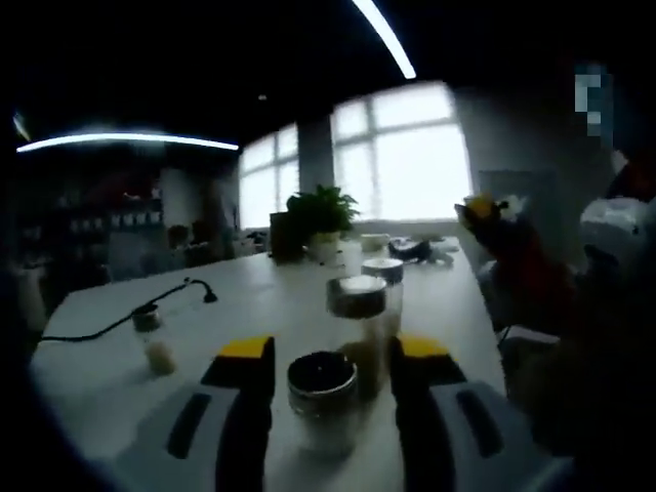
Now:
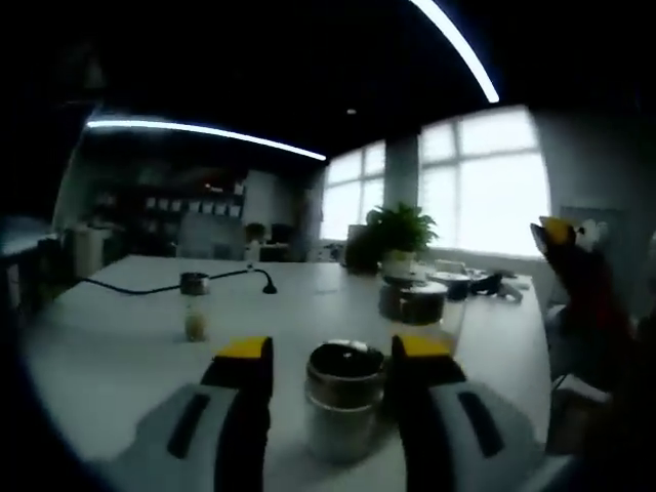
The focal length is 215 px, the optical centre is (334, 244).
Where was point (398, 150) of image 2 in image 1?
[310, 130]
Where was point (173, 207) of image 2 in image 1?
[96, 225]
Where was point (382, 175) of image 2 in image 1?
[296, 157]
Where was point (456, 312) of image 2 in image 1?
[397, 293]
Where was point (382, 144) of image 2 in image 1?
[294, 126]
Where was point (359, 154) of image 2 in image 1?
[271, 139]
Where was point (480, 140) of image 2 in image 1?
[394, 114]
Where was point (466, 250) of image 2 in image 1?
[388, 220]
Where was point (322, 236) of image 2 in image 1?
[243, 226]
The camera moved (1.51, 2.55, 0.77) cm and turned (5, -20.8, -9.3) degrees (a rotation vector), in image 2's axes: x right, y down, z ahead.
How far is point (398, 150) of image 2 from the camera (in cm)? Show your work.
Same point in image 1: (310, 130)
Lens distortion: too large to triangulate
Depth by eye ≈ 319.5 cm
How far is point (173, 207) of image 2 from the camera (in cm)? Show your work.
Same point in image 1: (96, 225)
Lens distortion: too large to triangulate
Depth by eye ≈ 399.1 cm
